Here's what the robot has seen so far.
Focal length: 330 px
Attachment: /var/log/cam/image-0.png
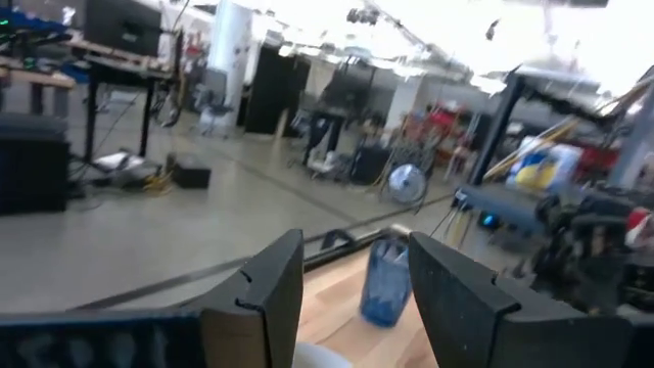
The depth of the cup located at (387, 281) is 0.5 metres.
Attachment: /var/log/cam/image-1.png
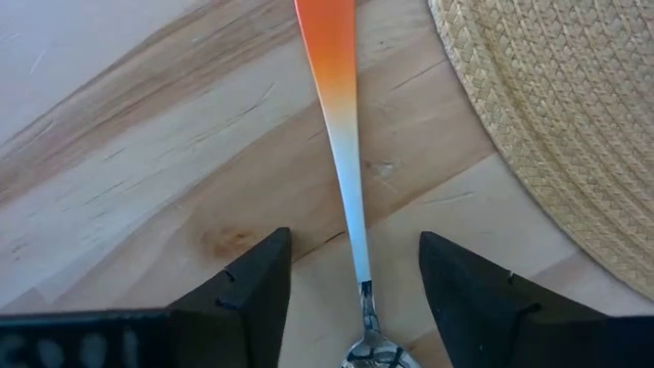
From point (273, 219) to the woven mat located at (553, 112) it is 0.1 metres.
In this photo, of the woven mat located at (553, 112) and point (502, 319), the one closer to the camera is point (502, 319).
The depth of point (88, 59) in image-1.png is 0.1 metres.
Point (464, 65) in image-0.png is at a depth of 4.3 metres.
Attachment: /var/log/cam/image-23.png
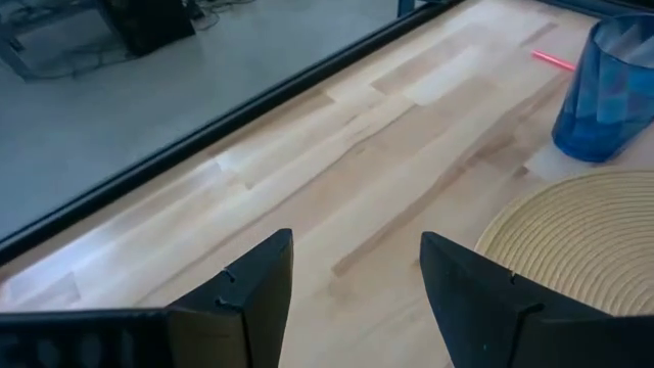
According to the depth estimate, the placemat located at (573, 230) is 0.3 metres from the camera.
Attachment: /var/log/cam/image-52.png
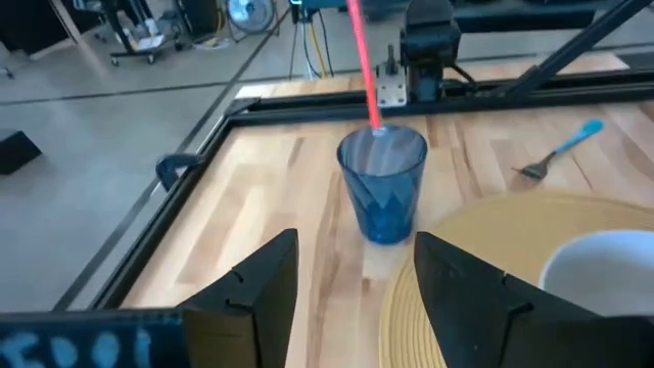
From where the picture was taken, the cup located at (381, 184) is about 0.3 metres away.
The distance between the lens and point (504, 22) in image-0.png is 3.9 metres.
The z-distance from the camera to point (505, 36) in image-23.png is 0.5 metres.
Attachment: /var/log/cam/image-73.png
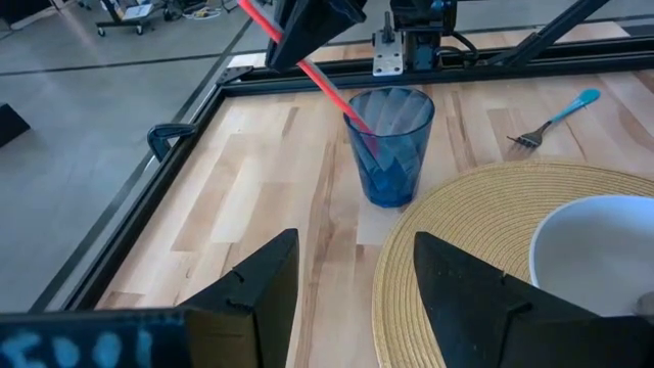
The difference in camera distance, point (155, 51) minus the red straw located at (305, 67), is 3.0 metres.
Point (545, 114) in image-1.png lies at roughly 0.1 metres from the camera.
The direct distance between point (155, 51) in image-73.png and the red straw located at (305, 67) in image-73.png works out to 3.7 metres.
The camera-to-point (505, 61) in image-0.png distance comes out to 4.1 metres.
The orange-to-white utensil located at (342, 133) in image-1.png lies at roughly 0.1 metres from the camera.
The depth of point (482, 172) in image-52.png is 0.4 metres.
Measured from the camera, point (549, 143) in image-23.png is 0.4 metres away.
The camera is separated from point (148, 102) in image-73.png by 2.6 metres.
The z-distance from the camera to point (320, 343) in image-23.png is 0.3 metres.
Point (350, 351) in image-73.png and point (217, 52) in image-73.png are 3.3 metres apart.
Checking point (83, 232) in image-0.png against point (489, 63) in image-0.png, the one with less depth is point (83, 232) in image-0.png.
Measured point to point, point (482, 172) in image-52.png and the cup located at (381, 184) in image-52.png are 0.2 metres apart.
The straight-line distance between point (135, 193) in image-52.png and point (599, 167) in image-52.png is 2.3 metres.
